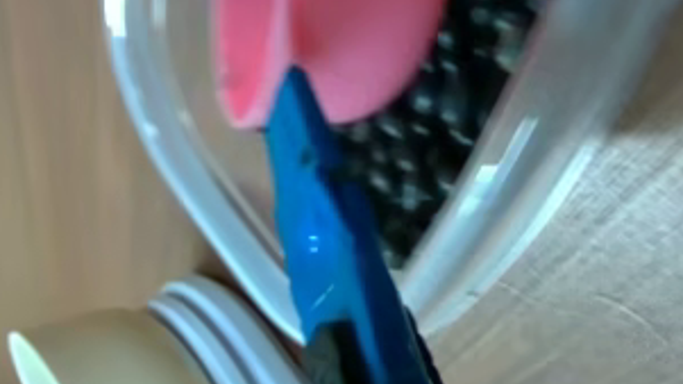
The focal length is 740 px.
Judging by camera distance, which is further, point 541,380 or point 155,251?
point 155,251

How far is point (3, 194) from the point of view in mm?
708

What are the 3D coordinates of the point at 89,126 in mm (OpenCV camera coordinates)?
(-164, -43, 494)

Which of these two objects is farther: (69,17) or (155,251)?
(155,251)

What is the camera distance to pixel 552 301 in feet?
0.701

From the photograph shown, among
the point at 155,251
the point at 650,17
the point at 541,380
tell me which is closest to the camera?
the point at 650,17

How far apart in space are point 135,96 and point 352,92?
7.6cm

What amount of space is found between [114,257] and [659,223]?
481 mm

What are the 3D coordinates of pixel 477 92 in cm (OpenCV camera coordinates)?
(2.9, -2.1, 15.3)

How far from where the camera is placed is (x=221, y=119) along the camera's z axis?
0.206 meters

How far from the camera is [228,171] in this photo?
20.1cm

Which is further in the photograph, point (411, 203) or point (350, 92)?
point (411, 203)

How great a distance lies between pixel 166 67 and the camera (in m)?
0.200

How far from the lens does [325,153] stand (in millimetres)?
111

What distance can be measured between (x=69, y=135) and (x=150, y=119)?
0.370 metres

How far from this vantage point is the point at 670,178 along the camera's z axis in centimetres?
16.6

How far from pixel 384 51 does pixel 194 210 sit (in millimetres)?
79

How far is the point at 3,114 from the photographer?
63.0 centimetres

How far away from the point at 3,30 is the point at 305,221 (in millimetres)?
530

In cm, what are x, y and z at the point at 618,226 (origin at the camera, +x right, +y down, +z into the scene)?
(7.1, 0.9, 18.3)

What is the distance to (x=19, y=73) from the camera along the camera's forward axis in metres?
0.584

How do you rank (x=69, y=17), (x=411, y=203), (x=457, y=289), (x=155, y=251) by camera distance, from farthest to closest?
1. (x=155, y=251)
2. (x=69, y=17)
3. (x=411, y=203)
4. (x=457, y=289)
